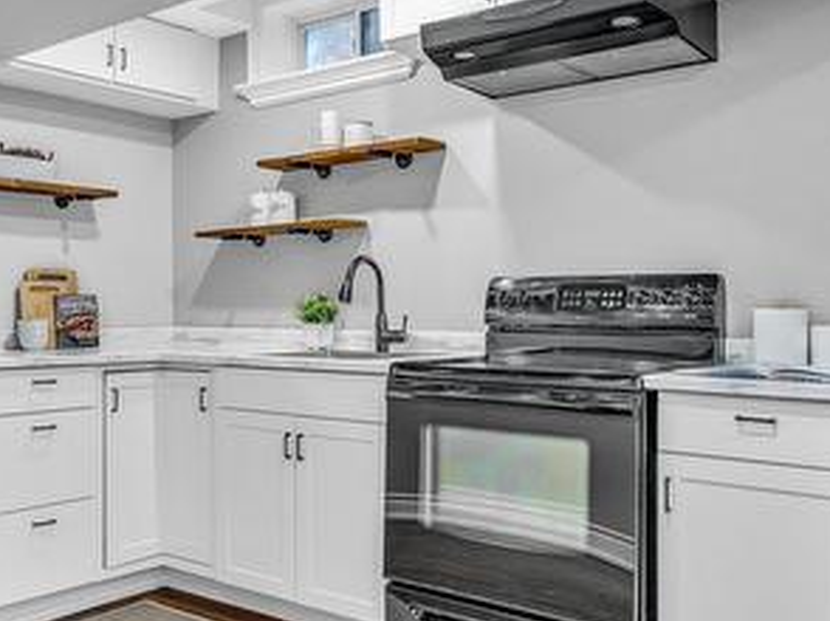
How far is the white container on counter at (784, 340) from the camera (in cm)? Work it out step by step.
Edges: (780, 305), (780, 367)
True size ≈ 17.3 cm
Size in the image = 367 - 305 = 62 px
Focal length ≈ 960 px
Depth = focal length * true size / size in the image = 960 * 17.3 / 62 = 267.9 cm
